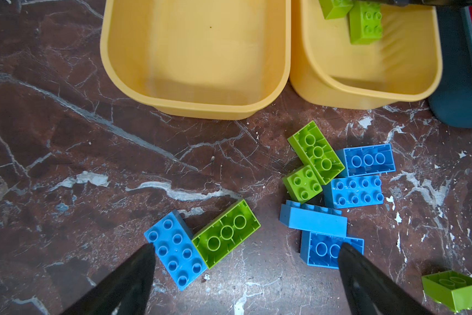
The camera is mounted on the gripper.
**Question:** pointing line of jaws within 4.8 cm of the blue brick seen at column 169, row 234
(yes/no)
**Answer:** no

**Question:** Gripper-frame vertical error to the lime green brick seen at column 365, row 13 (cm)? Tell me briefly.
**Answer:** It's 12.8 cm up in the gripper's frame.

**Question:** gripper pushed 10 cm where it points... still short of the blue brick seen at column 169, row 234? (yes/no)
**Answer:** no

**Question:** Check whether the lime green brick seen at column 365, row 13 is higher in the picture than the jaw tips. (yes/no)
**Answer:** Yes.

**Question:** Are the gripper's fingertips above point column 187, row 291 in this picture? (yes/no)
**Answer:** Yes.

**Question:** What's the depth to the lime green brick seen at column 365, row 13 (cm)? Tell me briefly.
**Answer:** That's 24.1 cm.

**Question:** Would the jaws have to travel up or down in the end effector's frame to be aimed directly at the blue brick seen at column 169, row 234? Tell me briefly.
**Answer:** Move the gripper down.

